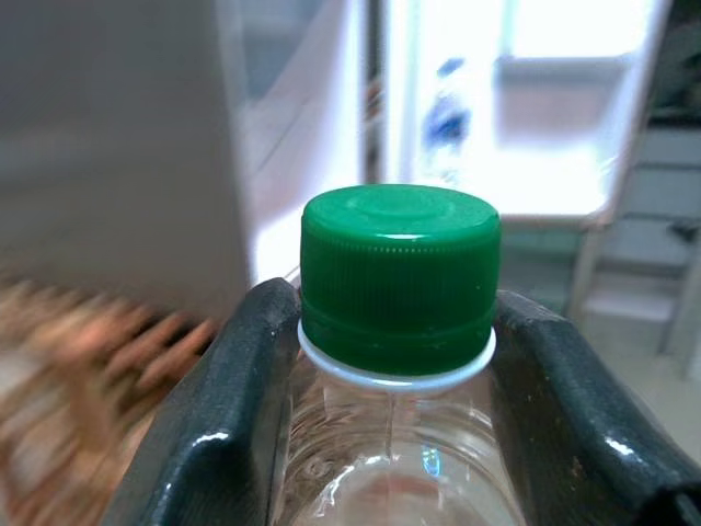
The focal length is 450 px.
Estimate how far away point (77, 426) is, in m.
0.49
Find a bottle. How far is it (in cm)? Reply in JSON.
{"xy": [392, 446], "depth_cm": 8.3}
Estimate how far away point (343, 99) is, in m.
0.73
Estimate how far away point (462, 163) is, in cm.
70.7
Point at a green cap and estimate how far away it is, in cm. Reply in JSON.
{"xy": [400, 258], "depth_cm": 6.0}
